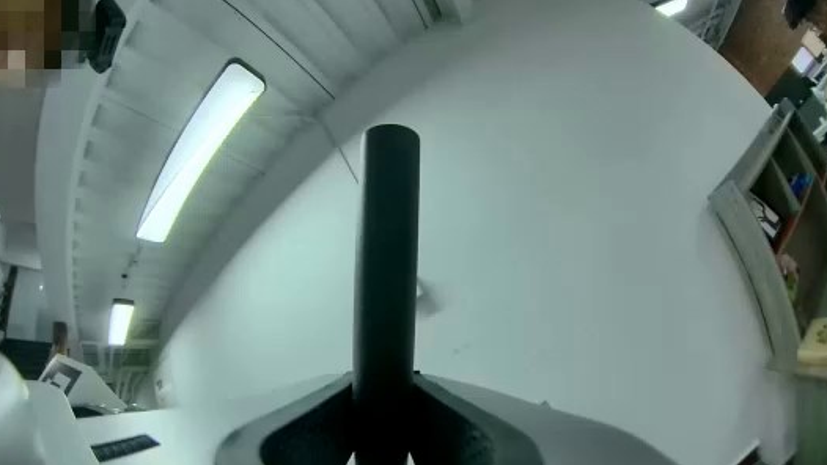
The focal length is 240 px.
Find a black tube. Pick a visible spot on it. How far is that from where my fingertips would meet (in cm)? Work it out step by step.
Where the fingertips would meet: pixel (371, 363), depth ~ 10.7 cm
Black tube: pixel (390, 183), depth ~ 8.1 cm
Ahead = object depth - fingertip depth = 8.1 - 10.7 = -2.6 cm
Right of the fingertips ~ 0.9 cm
Down from the fingertips ~ -7.7 cm
Distance = sqrt(ahead**2 + right**2 + down**2) = sqrt((-2.6)**2 + 0.9**2 + (-7.7)**2) = 8.2 cm
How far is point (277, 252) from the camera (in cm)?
128.6
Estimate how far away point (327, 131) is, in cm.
128.6
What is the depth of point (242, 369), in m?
1.276
